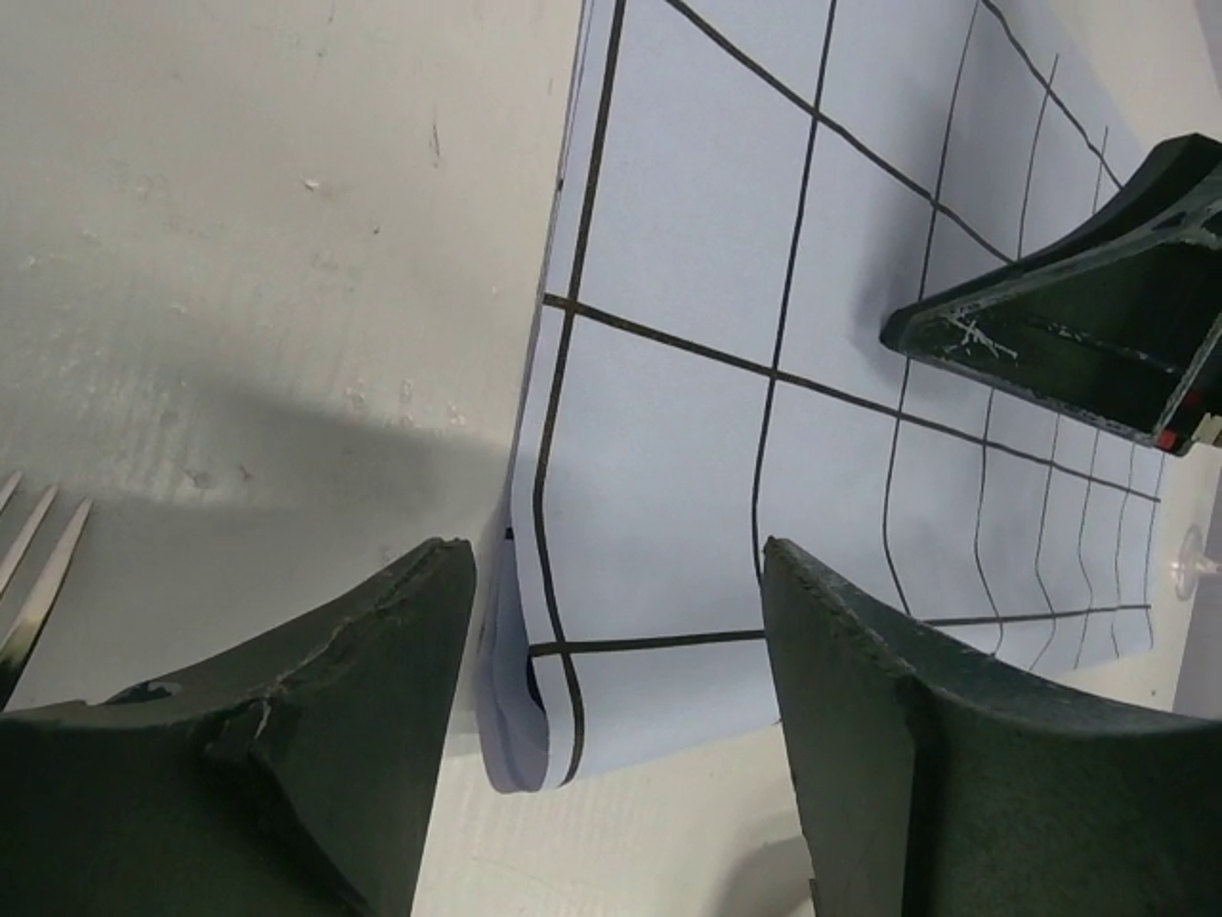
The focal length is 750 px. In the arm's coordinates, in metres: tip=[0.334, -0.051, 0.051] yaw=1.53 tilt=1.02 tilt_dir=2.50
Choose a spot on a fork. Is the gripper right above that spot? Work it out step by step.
Fork: pixel (23, 635)
Where the gripper would land: (512, 531)
Error right in the picture ≈ -0.092 m
Error up in the picture ≈ -0.006 m
Picture right, in the arm's axes = (cos(yaw), sin(yaw)) = (cos(1.53), sin(1.53)) = (0.041, 0.999)
Picture up, in the arm's axes = (-sin(yaw), cos(yaw)) = (-0.999, 0.041)
Move = error right × picture right + error up × picture up = -0.092 × (0.041, 0.999) + (-0.006) × (-0.999, 0.041) = (0.002, -0.092) m
Target = tip + move = (0.334, -0.051) + (0.002, -0.092) = (0.336, -0.143) m
Length of the move = √(0.002² + (-0.092)²) = 0.092 m
Lined up (within 0.02 m)? 0.092 ≥ 0.02, so no
